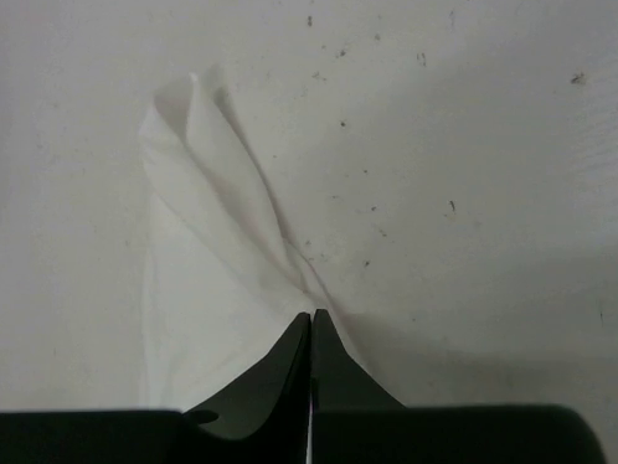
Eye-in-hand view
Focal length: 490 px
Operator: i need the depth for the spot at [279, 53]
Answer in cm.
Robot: ~18.3 cm
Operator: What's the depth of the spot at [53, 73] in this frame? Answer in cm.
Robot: ~33.4 cm
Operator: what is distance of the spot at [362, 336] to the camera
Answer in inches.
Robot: ~6.3 in
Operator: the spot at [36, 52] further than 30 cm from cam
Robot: Yes
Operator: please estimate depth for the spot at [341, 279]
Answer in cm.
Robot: ~16.6 cm
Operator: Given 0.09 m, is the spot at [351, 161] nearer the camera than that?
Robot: No
